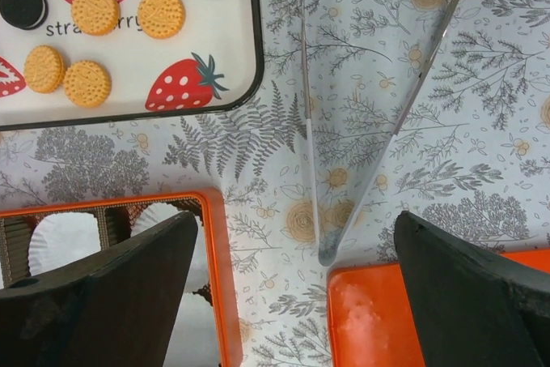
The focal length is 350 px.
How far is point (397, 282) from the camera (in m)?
0.358
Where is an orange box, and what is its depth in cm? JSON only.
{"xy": [209, 197], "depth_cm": 33.1}
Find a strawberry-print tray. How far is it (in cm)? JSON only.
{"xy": [212, 55], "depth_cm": 36.1}
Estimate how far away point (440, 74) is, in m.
0.353
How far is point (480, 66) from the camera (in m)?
0.351
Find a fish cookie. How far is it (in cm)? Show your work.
Location: (162, 8)
Edge pixels: (137, 14), (184, 14)
Size in the image = 184 - 137 = 47 px
Real size: about 4.9 cm
Depth = focal length * real size / size in the image = 350 * 4.9 / 47 = 36.5 cm
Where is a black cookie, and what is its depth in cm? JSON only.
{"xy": [23, 8], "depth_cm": 36.0}
